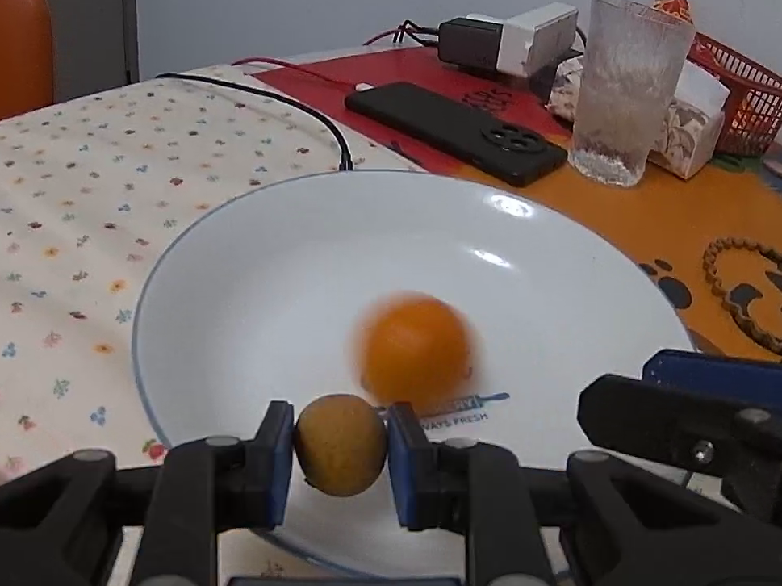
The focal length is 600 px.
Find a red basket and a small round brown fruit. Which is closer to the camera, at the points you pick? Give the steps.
Red basket: pixel (750, 89), depth ≈ 42.8 cm
Small round brown fruit: pixel (340, 443), depth ≈ 13.8 cm
Compare the depths: 13.8 < 42.8
Closer to the camera: small round brown fruit
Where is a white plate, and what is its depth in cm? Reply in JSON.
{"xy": [269, 260], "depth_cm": 25.0}
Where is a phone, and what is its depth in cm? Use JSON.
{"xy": [455, 131], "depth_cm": 41.2}
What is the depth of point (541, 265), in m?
0.26
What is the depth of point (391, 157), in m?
0.37
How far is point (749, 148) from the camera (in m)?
0.48
